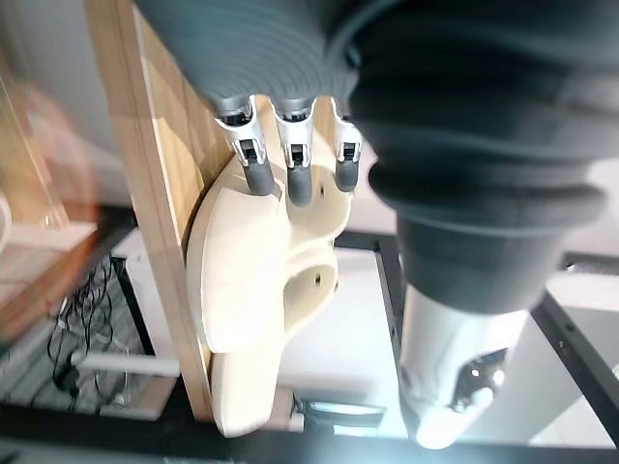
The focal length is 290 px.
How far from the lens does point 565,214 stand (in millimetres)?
44

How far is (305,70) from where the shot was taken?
53 mm

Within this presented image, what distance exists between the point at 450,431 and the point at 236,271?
8.1 cm

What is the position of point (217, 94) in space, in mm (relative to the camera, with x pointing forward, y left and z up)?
(63, 22, 32)

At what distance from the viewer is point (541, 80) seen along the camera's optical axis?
36 millimetres

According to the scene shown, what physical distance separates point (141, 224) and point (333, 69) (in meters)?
0.079

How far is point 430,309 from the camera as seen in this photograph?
0.061 m

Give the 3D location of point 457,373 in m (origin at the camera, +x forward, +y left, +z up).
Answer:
(0.064, -0.031, -0.030)

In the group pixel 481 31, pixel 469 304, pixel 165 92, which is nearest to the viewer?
pixel 481 31

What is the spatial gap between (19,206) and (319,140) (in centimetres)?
38.6

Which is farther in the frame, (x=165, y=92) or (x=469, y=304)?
(x=165, y=92)

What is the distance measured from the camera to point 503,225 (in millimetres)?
45

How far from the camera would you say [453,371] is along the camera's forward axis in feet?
0.212

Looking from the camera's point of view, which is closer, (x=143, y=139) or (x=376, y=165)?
(x=376, y=165)

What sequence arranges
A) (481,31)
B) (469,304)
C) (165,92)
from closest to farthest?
(481,31)
(469,304)
(165,92)

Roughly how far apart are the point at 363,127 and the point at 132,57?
5.7 centimetres

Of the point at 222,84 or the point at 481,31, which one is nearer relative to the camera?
the point at 481,31

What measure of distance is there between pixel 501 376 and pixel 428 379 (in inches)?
0.60

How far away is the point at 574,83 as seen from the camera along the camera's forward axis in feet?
0.118

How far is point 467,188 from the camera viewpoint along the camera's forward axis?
0.143ft

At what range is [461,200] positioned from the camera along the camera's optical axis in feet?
0.146

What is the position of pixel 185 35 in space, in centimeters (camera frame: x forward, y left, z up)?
(4.7, 2.2, 3.3)
